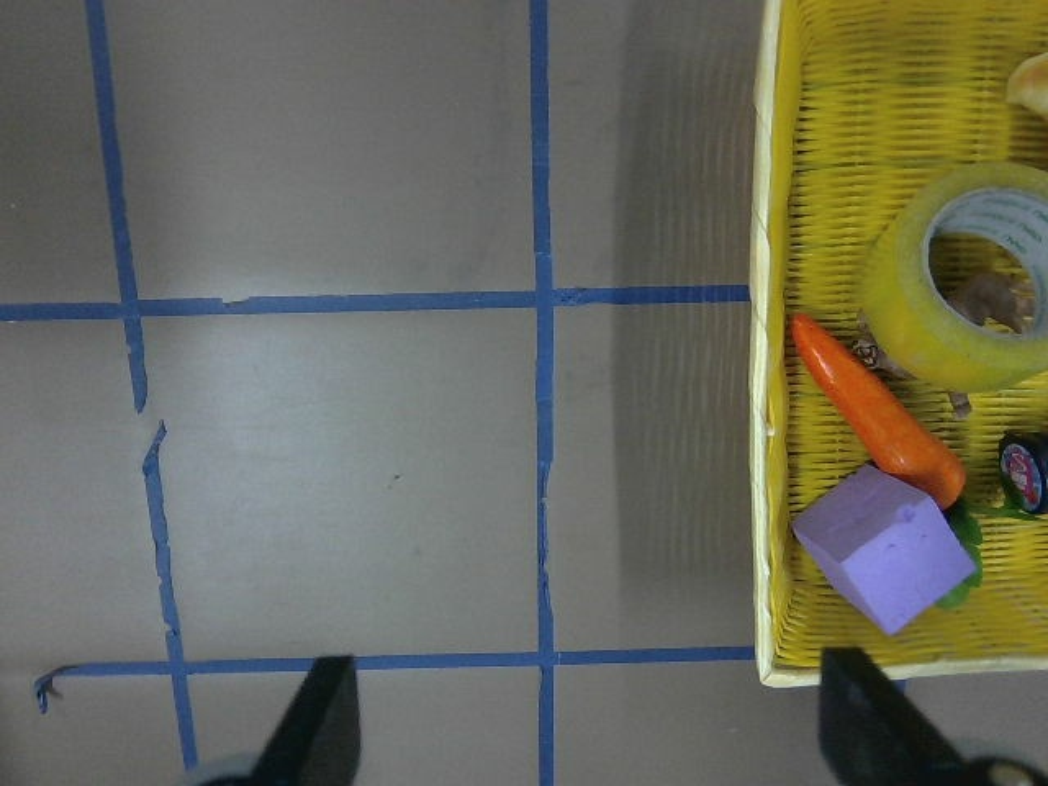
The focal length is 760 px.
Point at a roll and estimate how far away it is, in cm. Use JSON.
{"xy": [994, 203], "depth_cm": 39.2}
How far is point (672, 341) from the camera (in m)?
0.452
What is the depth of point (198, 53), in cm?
41.3
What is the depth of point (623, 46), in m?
0.414
